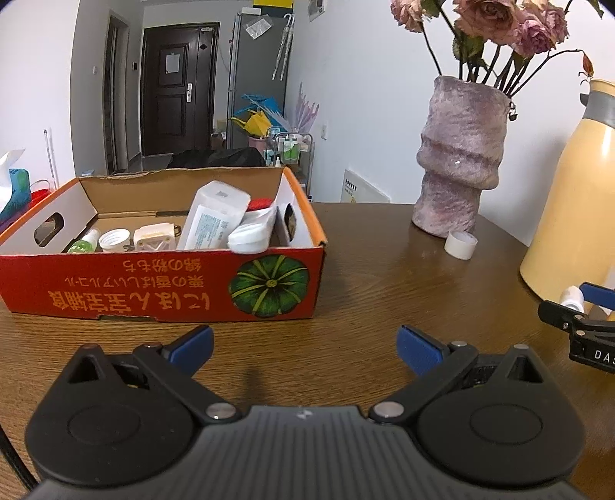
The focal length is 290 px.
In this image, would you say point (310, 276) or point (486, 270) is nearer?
point (310, 276)

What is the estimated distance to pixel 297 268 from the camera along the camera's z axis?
20.3 cm

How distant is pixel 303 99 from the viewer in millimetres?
1971

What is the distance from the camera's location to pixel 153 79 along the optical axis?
10.636 feet

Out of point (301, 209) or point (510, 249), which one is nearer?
point (301, 209)

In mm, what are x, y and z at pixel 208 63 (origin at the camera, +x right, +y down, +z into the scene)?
(-1458, -2878, 3396)

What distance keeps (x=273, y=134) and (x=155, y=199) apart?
1.816m

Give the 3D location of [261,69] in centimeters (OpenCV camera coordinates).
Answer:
(-43.0, -177.6, 229.8)

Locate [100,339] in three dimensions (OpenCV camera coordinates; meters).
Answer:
(-0.166, 0.067, 0.181)

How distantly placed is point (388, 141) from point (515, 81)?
76.4 cm

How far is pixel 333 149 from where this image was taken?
1527 mm

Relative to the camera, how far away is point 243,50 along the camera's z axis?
7.029 feet

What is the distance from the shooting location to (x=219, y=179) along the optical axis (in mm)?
375

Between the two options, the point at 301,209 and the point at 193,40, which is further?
the point at 193,40

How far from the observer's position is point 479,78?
352mm

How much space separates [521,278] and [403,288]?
0.214m

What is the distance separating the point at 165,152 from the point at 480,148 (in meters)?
4.588

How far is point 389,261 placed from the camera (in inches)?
13.02

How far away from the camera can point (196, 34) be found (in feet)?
10.098

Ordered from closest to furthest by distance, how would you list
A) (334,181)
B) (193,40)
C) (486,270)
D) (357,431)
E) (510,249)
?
(357,431) → (486,270) → (510,249) → (334,181) → (193,40)

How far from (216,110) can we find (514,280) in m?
4.500

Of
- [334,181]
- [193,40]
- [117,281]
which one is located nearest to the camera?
[117,281]

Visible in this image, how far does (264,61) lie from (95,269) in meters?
2.808
